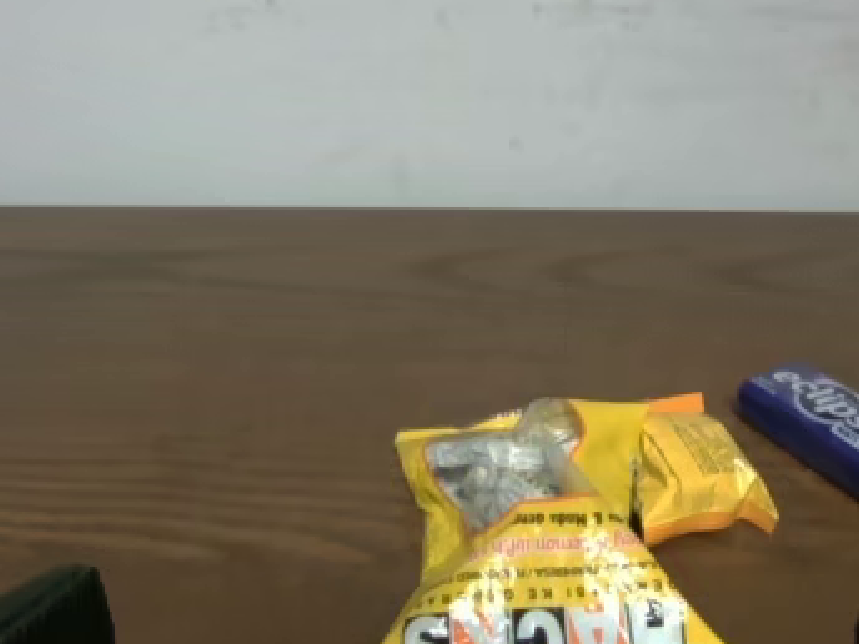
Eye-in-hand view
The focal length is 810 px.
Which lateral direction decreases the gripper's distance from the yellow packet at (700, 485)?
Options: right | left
right
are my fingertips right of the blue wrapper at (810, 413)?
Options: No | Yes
No
